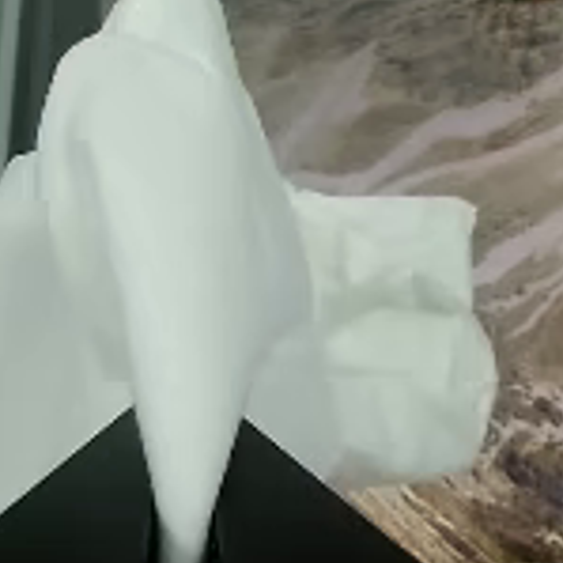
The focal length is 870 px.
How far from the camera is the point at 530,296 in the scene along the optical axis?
473 mm

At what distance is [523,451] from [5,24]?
0.557 m

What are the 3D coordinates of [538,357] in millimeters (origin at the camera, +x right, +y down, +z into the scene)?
(127, 38, 450)

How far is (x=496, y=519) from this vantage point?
397 millimetres

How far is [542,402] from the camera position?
0.433m

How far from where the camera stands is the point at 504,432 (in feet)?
1.390

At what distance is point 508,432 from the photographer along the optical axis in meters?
0.424

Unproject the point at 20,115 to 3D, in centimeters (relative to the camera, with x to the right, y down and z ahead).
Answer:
(-19.7, -12.7, 64.2)

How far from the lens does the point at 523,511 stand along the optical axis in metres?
0.398

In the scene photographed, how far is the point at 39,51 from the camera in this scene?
0.696 metres

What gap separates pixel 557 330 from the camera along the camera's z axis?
0.459 m

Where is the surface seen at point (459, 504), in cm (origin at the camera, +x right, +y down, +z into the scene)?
(8.0, 10.1, 40.1)

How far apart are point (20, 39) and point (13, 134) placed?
0.125m

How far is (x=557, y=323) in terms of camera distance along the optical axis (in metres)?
0.462
